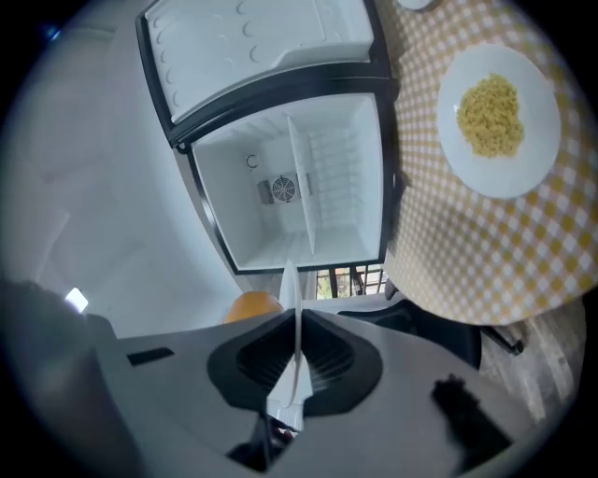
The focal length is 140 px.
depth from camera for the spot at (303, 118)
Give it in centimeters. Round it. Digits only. 27
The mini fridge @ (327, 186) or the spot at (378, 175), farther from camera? mini fridge @ (327, 186)
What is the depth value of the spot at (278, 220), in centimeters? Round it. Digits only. 55
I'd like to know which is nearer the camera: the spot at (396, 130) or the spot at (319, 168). spot at (396, 130)
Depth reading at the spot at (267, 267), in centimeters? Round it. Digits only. 40
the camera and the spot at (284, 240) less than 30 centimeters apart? no
